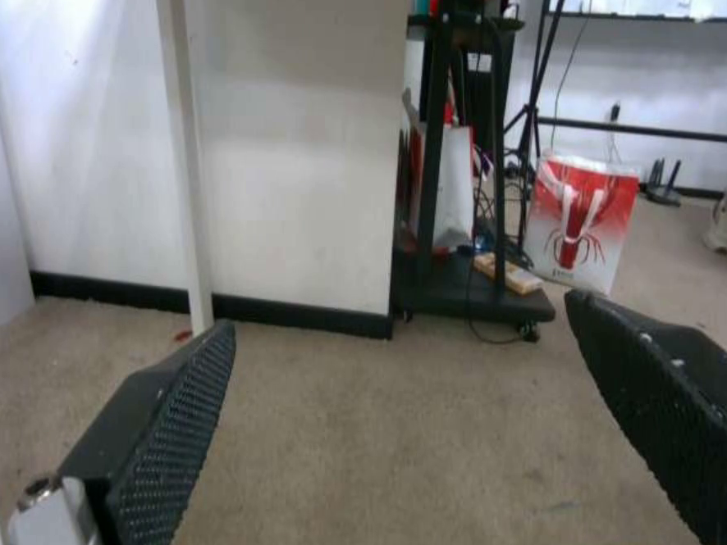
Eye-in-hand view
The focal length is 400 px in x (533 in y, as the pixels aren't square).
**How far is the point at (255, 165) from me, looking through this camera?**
87.4 cm.

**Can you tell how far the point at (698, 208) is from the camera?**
245.3 cm.

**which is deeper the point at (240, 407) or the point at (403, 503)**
The point at (240, 407).

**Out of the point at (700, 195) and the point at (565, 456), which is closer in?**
The point at (565, 456).

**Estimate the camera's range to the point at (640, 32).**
252.7 cm.

